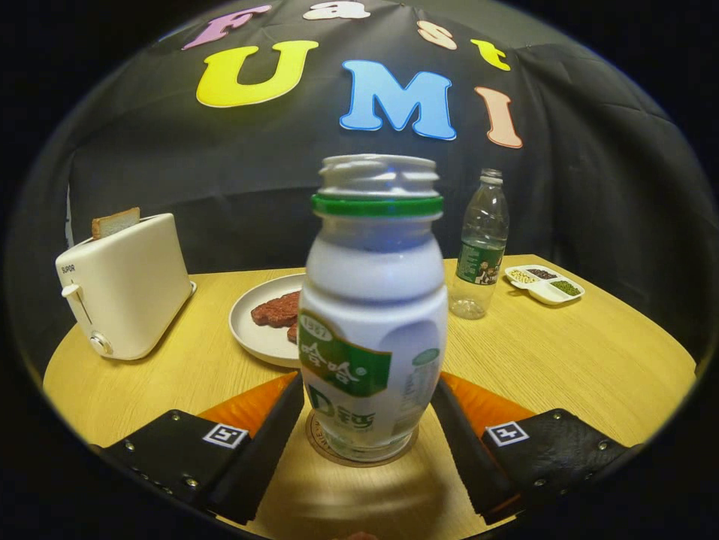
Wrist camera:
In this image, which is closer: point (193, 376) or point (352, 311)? Point (352, 311)
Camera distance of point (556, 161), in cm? 63.7cm
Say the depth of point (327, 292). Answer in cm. 7.2cm
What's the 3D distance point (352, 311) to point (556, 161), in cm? 108.5cm
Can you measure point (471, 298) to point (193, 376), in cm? 35.3cm
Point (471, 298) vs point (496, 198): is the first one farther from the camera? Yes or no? Yes
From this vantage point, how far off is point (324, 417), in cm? 9.5cm
